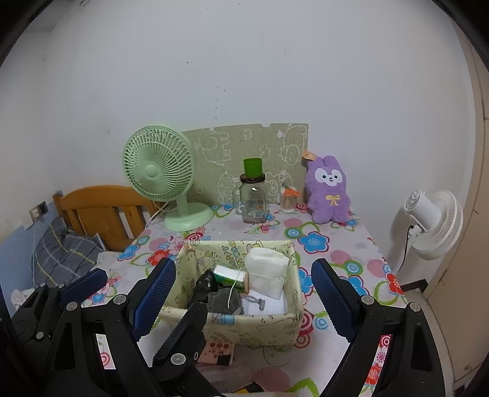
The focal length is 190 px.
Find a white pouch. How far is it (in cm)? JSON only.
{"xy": [265, 265], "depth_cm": 28.8}
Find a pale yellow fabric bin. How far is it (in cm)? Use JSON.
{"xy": [277, 330], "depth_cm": 19.8}
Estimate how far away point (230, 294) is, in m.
0.267
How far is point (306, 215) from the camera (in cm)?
58.3
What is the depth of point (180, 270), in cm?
29.2
